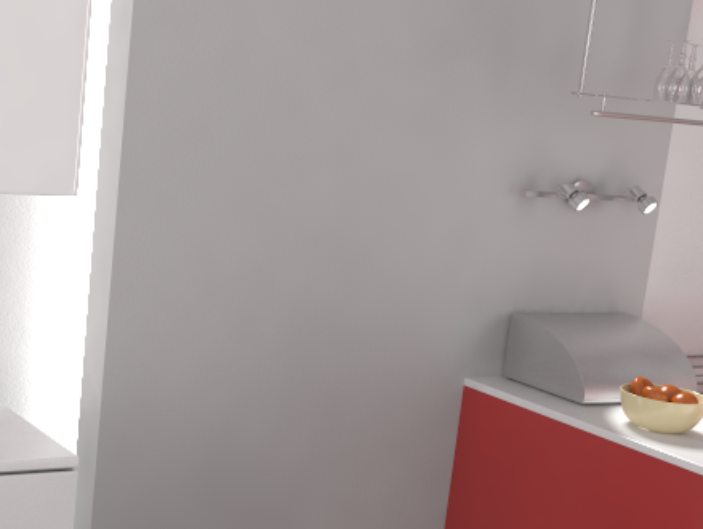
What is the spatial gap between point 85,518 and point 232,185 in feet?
2.73

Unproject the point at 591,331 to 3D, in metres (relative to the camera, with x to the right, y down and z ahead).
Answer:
(0.62, 0.17, 3.73)

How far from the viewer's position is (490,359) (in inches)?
148

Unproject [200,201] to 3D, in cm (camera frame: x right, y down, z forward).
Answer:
(-34, -14, 318)

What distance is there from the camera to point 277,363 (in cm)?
338

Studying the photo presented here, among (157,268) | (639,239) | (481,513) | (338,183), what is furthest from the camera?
(639,239)

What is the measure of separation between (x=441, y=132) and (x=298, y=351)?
2.11 ft

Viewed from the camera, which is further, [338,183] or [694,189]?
[694,189]

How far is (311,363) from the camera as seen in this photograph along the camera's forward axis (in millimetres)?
3431

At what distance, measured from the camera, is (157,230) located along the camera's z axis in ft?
10.3

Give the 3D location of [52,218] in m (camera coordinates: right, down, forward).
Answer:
(-0.68, -0.10, 3.21)

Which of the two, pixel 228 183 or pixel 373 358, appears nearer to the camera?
pixel 228 183

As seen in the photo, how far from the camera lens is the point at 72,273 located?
3259mm

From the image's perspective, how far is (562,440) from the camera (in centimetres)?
342

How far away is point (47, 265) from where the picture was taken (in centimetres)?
322

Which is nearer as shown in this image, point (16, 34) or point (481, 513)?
point (16, 34)

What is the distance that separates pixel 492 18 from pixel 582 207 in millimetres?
527

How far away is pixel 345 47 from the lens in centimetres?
333

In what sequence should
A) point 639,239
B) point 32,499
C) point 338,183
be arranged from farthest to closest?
point 639,239, point 338,183, point 32,499

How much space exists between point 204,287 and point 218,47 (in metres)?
0.53

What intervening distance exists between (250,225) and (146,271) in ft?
0.92

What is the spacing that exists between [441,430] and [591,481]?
1.63 ft

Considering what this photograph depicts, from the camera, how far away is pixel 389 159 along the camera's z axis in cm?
346
